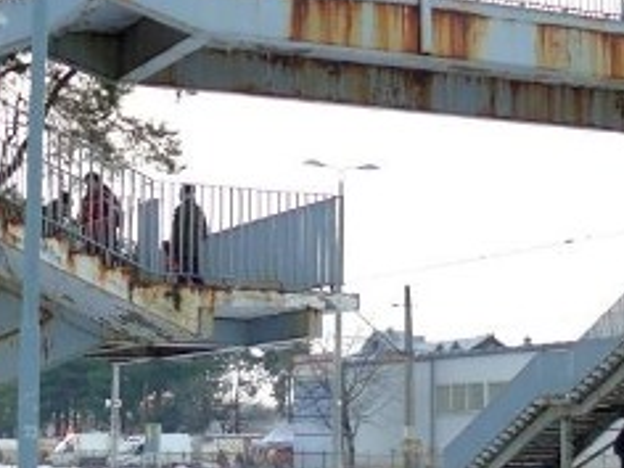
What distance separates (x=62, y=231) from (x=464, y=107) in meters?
6.91

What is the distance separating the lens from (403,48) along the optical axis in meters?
20.7

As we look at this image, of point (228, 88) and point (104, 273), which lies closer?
point (104, 273)

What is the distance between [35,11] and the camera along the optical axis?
13377 mm

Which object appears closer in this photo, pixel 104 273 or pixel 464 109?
pixel 104 273

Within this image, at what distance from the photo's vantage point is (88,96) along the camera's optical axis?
28.4m

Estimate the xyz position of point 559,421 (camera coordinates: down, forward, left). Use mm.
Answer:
(3764, 33798, -4956)

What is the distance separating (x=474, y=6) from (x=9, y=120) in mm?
6128

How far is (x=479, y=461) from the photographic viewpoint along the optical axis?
35.9m

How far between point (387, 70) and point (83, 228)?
5.59m

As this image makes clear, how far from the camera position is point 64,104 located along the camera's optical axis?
28.0 meters

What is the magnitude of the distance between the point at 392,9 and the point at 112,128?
973cm

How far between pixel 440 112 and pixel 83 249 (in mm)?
6438

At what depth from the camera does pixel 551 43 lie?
2159 cm

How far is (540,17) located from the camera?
21541 mm

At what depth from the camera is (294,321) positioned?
21649mm

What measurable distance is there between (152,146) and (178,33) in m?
10.1

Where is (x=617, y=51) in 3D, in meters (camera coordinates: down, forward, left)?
(-2.38, 22.02, -3.98)

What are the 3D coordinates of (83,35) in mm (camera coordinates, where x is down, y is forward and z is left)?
(-2502, 21260, 2887)

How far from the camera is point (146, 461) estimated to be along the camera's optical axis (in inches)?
2815
